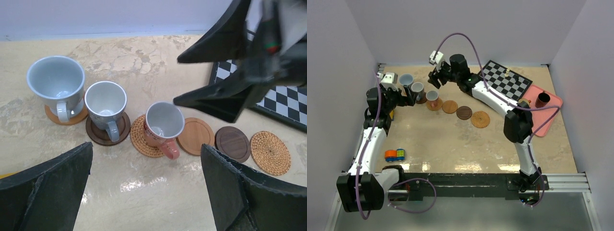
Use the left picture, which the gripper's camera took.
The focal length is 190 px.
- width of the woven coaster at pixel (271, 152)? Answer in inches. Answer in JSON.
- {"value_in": 4.3}
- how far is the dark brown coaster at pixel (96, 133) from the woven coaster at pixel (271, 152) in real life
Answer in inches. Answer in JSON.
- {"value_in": 15.8}
